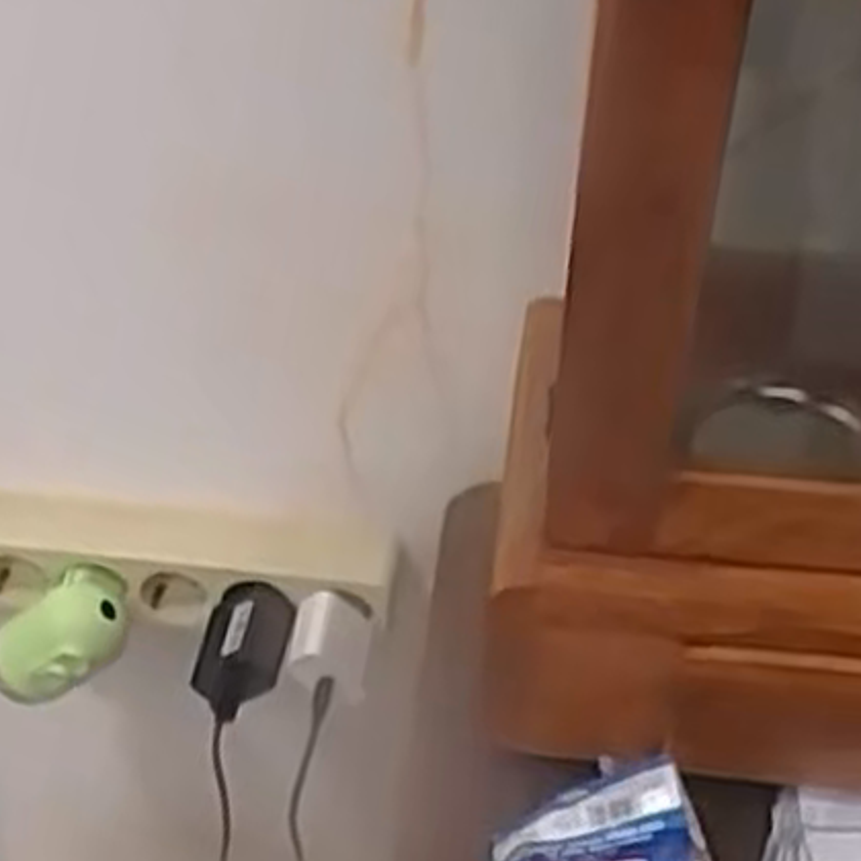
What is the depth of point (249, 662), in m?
0.781
